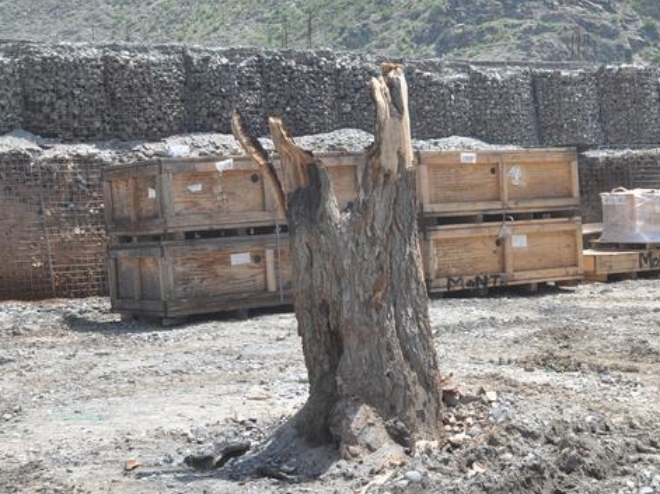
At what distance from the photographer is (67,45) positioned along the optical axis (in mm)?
15895

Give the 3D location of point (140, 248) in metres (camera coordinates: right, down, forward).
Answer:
(-1.98, 0.02, 12.61)

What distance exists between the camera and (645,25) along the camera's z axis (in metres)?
70.1

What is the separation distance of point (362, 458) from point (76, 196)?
9253mm

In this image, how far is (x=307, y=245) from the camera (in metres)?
6.69

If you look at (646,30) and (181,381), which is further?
(646,30)

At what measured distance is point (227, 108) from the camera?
16.6m

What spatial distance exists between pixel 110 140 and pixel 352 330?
9753 mm

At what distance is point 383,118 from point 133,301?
674 cm

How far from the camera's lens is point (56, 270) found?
1445 cm

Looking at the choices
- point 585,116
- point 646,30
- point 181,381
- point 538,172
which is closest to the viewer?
point 181,381

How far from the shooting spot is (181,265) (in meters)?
12.4

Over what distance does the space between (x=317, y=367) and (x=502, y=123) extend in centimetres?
1292

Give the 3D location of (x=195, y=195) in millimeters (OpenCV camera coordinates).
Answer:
(-1401, -541, 12495)

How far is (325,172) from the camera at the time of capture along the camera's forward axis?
6.78 meters

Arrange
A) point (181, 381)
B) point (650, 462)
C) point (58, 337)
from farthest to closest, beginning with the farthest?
point (58, 337)
point (181, 381)
point (650, 462)

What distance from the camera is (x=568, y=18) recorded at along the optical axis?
217ft

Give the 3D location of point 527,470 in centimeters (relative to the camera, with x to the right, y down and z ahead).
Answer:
(103, 117, 599)

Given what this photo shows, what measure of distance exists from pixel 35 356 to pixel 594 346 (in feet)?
16.6

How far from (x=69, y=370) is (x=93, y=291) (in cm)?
466

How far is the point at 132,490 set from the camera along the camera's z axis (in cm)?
623

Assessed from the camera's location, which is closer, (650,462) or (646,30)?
(650,462)

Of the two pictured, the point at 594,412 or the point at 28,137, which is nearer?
the point at 594,412
